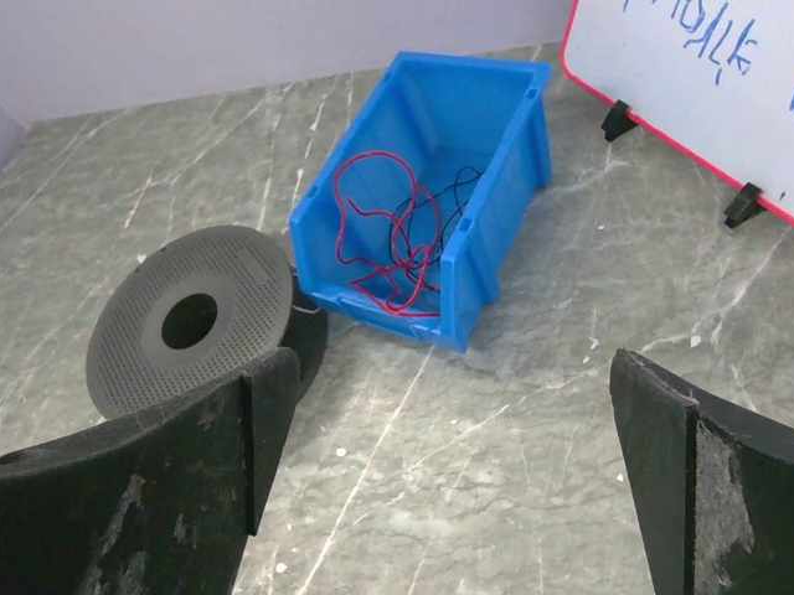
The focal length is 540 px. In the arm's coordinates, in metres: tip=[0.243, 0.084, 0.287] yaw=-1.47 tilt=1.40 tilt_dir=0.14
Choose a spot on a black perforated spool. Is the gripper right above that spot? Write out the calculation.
Black perforated spool: at (199, 309)
Where the gripper would land: (552, 514)
Gap right in the picture ≈ -0.305 m
Gap up in the picture ≈ 0.178 m
Picture right, in the arm's axes = (cos(yaw), sin(yaw)) = (cos(-1.47), sin(-1.47)) = (0.101, -0.995)
Picture up, in the arm's axes = (-sin(yaw), cos(yaw)) = (0.995, 0.101)
Move = gap right · picture right + gap up · picture up = -0.305 · (0.101, -0.995) + 0.178 · (0.995, 0.101) = (0.146, 0.321) m
Goal = tip + move = (0.243, 0.084) + (0.146, 0.321) = (0.389, 0.405) m
Length of the move = √(0.146² + 0.321²) = 0.353 m
Lined up (within 0.02 m)? 0.353 ≥ 0.02, so no
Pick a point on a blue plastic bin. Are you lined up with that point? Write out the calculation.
Blue plastic bin: at (450, 114)
Where the gripper would land: (552, 514)
Gap right in the picture ≈ -0.066 m
Gap up in the picture ≈ 0.357 m
Picture right, in the arm's axes = (cos(yaw), sin(yaw)) = (cos(-1.47), sin(-1.47)) = (0.101, -0.995)
Picture up, in the arm's axes = (-sin(yaw), cos(yaw)) = (0.995, 0.101)
Move = gap right · picture right + gap up · picture up = -0.066 · (0.101, -0.995) + 0.357 · (0.995, 0.101) = (0.349, 0.102) m
Goal = tip + move = (0.243, 0.084) + (0.349, 0.102) = (0.592, 0.186) m
Length of the move = √(0.349² + 0.102²) = 0.364 m
Lined up (within 0.02 m)? 0.364 ≥ 0.02, so no
